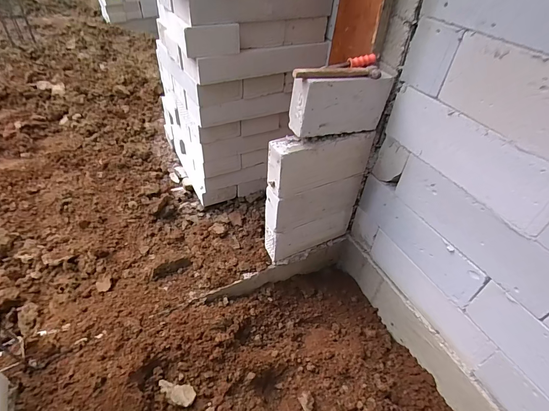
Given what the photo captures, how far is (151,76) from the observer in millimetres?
2137

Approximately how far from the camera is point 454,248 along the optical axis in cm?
99.1

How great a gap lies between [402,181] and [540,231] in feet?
1.394

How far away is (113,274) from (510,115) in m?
1.412

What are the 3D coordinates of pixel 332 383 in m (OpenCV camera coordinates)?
(0.216, 0.664, 1.187)

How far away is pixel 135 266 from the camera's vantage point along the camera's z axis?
134.7 cm

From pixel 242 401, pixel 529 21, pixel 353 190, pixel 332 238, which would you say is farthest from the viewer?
pixel 332 238

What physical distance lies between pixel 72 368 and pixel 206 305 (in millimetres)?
465

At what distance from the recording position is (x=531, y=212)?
761 mm

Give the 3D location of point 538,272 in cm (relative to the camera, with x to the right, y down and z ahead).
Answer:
(65.5, 16.7, 78.9)

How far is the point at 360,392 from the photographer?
1159 mm

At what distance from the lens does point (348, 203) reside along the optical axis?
53.13 inches

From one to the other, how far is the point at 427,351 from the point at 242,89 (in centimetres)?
121.6

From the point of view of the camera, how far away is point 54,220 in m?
1.454

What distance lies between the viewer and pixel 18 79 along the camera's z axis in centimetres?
192.3

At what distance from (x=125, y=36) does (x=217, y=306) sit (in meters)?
2.066

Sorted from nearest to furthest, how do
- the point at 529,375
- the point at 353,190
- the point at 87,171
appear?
1. the point at 529,375
2. the point at 353,190
3. the point at 87,171

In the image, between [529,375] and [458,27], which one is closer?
[458,27]

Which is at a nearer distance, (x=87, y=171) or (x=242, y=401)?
(x=242, y=401)

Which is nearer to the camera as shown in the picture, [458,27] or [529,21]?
[529,21]

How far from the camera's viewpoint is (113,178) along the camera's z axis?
5.224 ft

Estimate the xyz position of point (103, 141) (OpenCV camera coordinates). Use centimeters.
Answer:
(-91.1, -34.4, 169.7)

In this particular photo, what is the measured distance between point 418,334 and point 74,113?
2069mm
